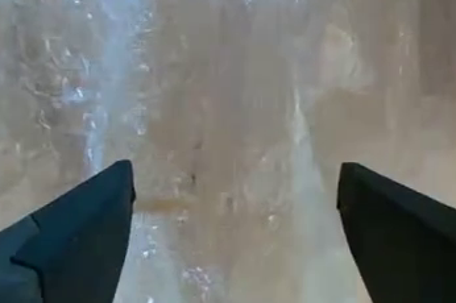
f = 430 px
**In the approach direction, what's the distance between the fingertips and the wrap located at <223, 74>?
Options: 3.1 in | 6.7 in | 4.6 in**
3.1 in

